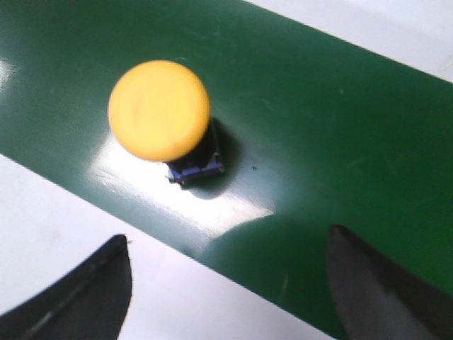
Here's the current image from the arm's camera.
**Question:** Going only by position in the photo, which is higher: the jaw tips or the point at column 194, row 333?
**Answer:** the jaw tips

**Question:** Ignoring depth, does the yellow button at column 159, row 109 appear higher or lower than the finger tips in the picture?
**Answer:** higher

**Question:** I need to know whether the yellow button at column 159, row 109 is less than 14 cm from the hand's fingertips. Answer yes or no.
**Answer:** yes

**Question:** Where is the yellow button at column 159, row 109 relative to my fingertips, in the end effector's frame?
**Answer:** left 2.7 cm, up 4.4 cm and forward 3.0 cm

